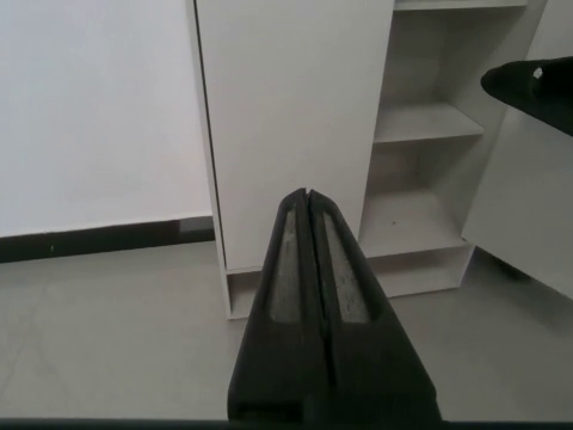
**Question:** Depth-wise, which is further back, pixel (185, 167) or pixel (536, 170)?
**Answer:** Pixel (185, 167) is deeper.

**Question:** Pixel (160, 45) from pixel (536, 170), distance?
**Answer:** Roughly 59.4 cm.

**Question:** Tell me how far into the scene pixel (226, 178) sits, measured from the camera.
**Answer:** The camera is 50.4 cm from pixel (226, 178).

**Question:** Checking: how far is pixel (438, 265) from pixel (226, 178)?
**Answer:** Around 49.1 cm.

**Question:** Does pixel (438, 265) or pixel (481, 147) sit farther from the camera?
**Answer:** That would be pixel (438, 265).

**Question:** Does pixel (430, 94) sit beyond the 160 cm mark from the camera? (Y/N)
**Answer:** N

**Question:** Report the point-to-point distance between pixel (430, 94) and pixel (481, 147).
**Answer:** Close to 18.0 cm.

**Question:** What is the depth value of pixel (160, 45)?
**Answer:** 61.5 cm or so.

